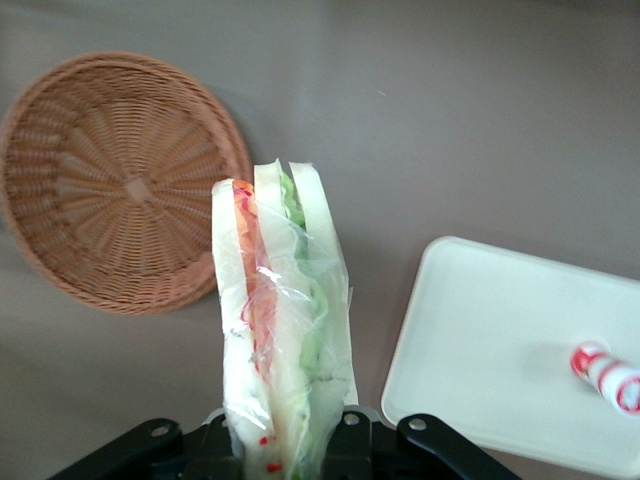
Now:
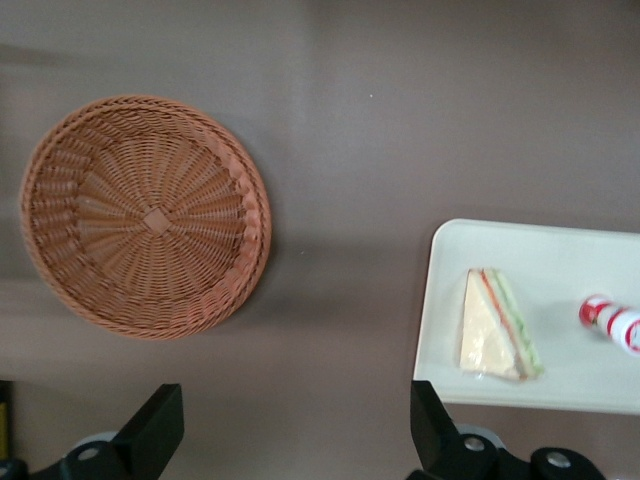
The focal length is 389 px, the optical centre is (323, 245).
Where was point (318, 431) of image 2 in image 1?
hidden
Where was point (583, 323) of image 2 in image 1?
[573, 371]
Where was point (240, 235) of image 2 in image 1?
hidden
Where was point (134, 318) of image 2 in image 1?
[98, 287]
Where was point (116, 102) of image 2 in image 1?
[110, 58]
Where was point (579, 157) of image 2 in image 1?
[595, 192]
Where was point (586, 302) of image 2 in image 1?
[580, 349]
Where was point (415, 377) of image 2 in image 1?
[384, 398]
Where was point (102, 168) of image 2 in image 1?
[89, 126]
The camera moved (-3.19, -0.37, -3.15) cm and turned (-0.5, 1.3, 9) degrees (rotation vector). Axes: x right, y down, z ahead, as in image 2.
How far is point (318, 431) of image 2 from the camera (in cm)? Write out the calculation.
In image 1: hidden, so can't triangulate
Depth: about 57.4 cm
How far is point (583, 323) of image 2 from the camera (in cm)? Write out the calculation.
In image 1: (573, 371)
Lens distortion: small
Corrected for the turn = (573, 371) rotated by (0.5, -1.3, -9) degrees = (576, 326)
Shift in x = 576 - 583 = -7 px, too small to triangulate
Depth: about 54.9 cm
